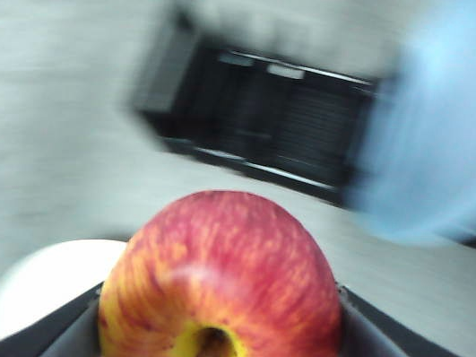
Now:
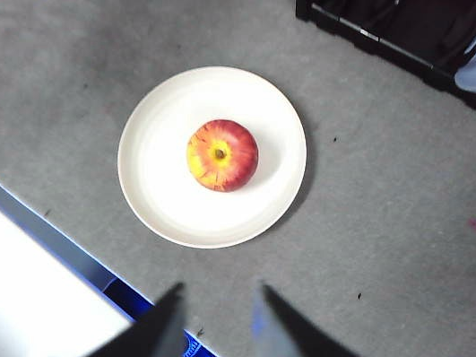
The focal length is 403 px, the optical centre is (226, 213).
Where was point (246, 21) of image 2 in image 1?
[104, 166]
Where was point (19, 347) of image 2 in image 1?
out of view
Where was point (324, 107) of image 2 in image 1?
hidden
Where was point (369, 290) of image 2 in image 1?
out of view
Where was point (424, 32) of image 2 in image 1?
[309, 139]
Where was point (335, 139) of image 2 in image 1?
hidden
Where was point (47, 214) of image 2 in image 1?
out of view
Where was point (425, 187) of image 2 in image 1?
hidden
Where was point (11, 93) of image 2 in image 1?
out of view
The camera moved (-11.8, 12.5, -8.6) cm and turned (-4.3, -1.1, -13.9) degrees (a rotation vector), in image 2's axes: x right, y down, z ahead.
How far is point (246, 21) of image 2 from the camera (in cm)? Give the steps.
Same point in image 1: (104, 166)
Lens distortion: small
With the camera's turn undone = (104, 166) rotated by (4.3, 1.1, 13.9) degrees = (129, 108)
Parallax in x = 129 - 246 = -117 px
Pixels from centre = 129 - 226 = -97 px
Depth = (focal length * move right - pixels from centre * move ahead) / parallax = (403 * (-11.8) - (-97) * (-8.6)) / (-117) = (-4755.4 - 834.2) / (-117) = -5589.6 / (-117) = 47.8 cm
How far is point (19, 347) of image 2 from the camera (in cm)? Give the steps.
Same point in image 1: out of view, so can't triangulate
Depth ≈ 41.7 cm
